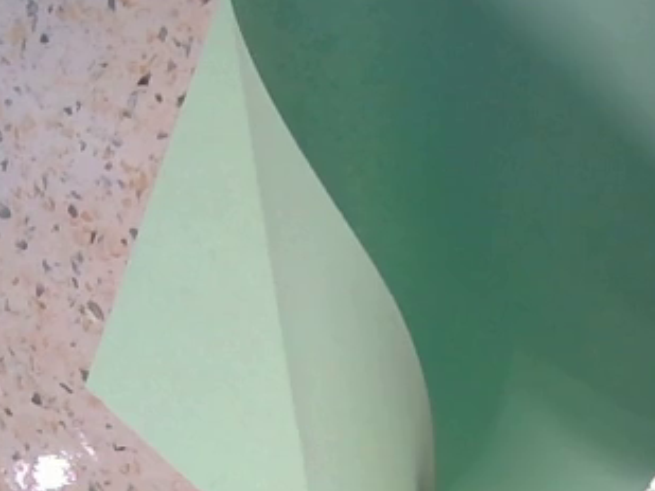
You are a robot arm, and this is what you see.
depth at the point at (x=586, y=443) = 4.5 in
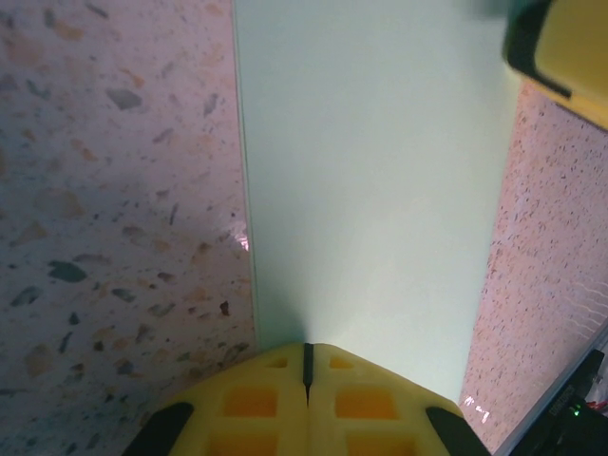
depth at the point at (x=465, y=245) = 5.1 in
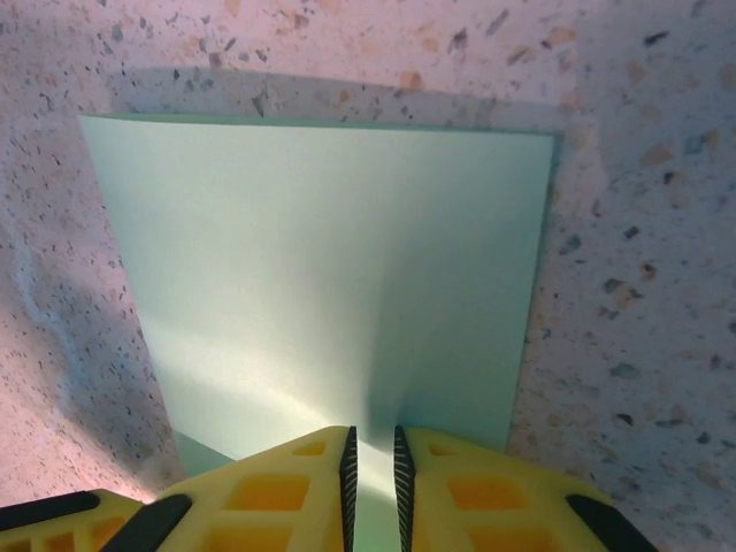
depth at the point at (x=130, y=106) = 4.0 in
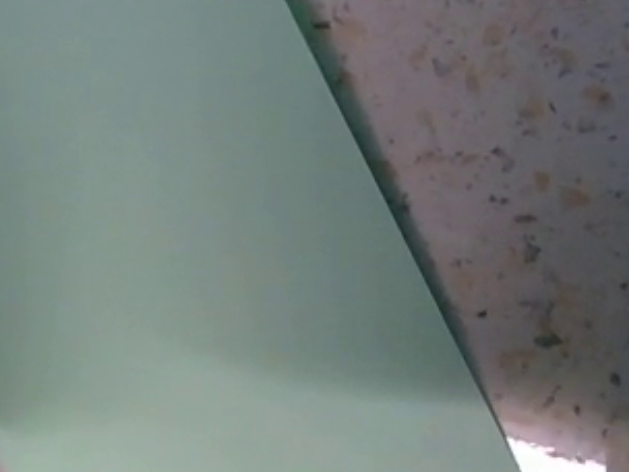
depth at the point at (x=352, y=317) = 4.7 in
